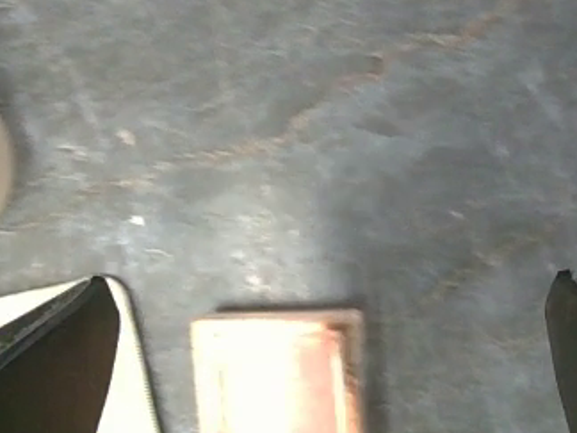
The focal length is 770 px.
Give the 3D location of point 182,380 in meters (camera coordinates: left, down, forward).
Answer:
(0.030, 0.047, 0.226)

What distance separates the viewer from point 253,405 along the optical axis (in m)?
0.211

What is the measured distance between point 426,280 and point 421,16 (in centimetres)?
6.8

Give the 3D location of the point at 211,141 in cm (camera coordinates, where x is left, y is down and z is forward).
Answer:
(2.1, -2.1, 21.7)

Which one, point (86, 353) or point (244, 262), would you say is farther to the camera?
point (244, 262)

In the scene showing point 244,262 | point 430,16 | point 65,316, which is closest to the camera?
point 65,316

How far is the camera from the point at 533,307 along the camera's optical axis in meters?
0.192

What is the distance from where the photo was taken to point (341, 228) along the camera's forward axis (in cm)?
20.7

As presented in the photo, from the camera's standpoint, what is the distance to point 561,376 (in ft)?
0.453

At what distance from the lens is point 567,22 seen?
184mm

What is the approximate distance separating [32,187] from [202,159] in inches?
2.23

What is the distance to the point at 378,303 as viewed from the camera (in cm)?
20.5

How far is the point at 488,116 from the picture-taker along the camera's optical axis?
7.54 inches

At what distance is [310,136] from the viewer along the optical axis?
0.207m

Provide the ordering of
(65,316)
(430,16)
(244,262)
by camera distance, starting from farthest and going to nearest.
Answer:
(244,262) → (430,16) → (65,316)

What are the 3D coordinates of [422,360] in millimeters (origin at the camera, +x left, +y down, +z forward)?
(-36, 38, 202)

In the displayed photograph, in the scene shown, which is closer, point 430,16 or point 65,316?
point 65,316

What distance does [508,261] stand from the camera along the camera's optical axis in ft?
0.632

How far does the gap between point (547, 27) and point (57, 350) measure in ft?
0.446

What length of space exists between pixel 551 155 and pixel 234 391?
0.344 ft

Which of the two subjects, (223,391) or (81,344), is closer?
(81,344)

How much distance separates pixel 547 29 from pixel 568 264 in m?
0.058

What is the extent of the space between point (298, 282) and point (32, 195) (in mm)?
87
